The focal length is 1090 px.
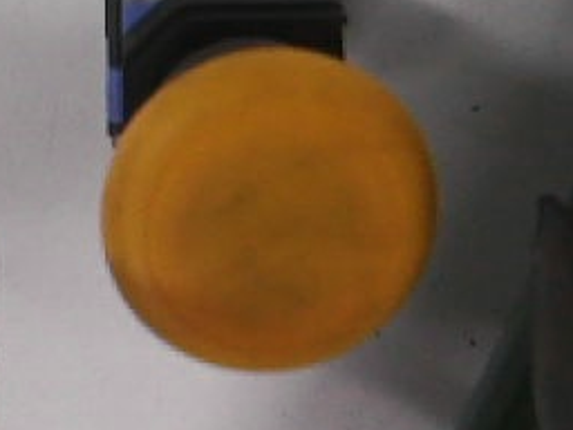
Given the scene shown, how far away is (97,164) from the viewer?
7.91 inches

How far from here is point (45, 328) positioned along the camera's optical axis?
0.701ft

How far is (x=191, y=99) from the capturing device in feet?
0.395

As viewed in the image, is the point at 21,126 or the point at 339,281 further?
the point at 21,126

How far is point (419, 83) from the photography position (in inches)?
7.96

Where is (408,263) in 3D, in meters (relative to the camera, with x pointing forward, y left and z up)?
(0.130, -0.014, -0.005)

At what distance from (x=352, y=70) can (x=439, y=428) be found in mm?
127

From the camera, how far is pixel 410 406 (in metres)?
0.231

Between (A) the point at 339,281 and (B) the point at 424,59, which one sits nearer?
(A) the point at 339,281

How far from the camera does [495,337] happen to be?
22.6 cm

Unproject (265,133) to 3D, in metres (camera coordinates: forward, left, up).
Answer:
(0.121, 0.002, 0.009)

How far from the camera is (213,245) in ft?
0.411

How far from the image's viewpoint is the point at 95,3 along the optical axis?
0.188m

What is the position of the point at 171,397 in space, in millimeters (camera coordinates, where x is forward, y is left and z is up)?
(223, 23, -35)

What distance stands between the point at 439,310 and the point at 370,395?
0.89 inches

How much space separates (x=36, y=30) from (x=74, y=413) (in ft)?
0.255

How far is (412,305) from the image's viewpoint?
0.724ft
